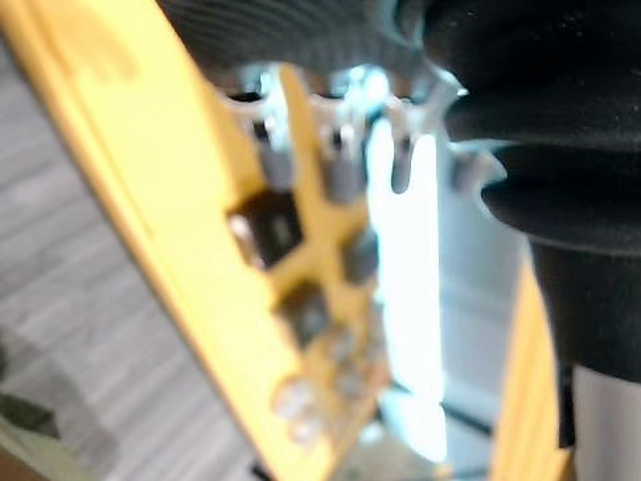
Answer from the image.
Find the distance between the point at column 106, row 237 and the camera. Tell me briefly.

71.4 centimetres, roughly.

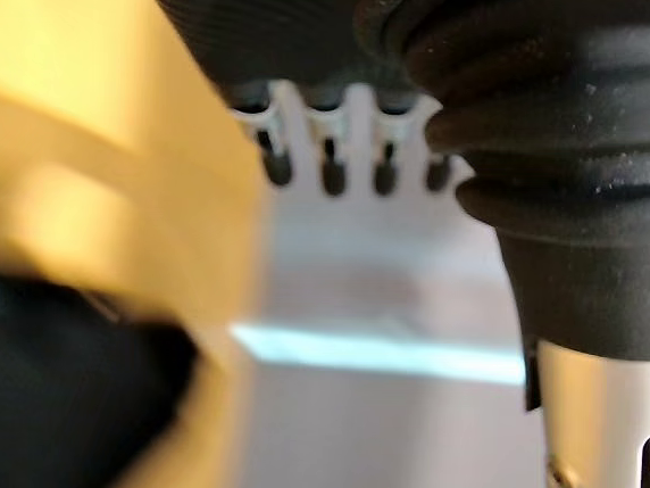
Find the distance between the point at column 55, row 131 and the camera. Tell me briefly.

15.5 centimetres, roughly.

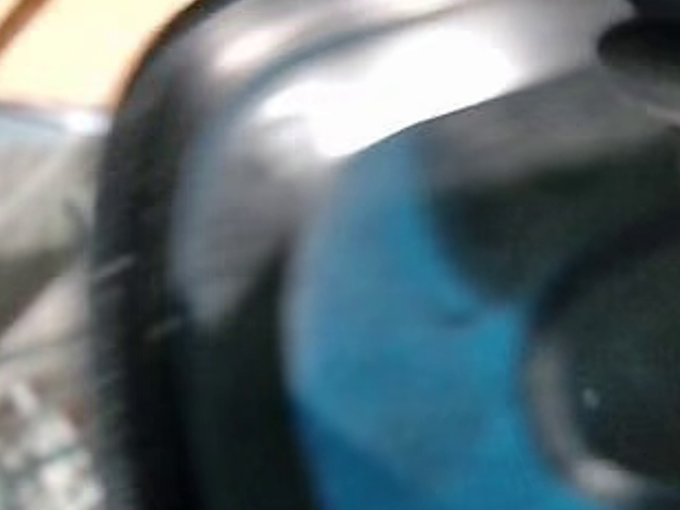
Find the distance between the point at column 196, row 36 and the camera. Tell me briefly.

11.8 centimetres, roughly.

